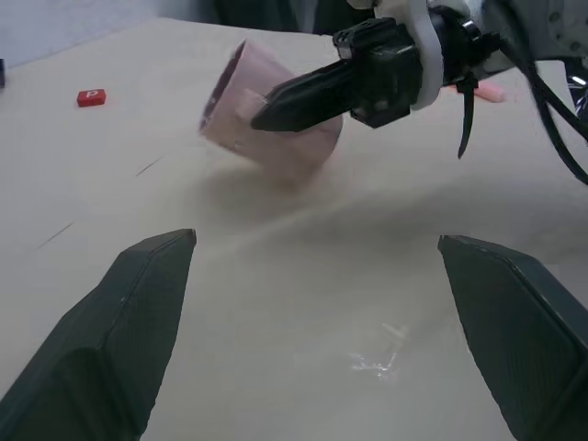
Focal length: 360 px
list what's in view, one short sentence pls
A pink cup, a robot arm with a black gripper and cables, a small red block-like item, a pinkish-red object at the back, and two dark gripper fingers on a pale tabletop.
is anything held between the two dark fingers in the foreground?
No, they're open and empty.
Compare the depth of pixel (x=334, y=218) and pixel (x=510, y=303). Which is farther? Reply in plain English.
Of pixel (x=334, y=218) and pixel (x=510, y=303), the camera is farther from pixel (x=334, y=218).
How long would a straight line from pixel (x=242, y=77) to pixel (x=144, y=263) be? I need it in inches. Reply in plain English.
The distance separating pixel (x=242, y=77) and pixel (x=144, y=263) is roughly 8 inches.
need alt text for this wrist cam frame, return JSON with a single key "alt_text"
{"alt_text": "A robot gripper holds a tilted pink cup over a pale tabletop, with another gripper's dark fingers in the foreground."}
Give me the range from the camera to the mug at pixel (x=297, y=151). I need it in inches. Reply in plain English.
The mug at pixel (x=297, y=151) appears at a camera distance of 11 inches.
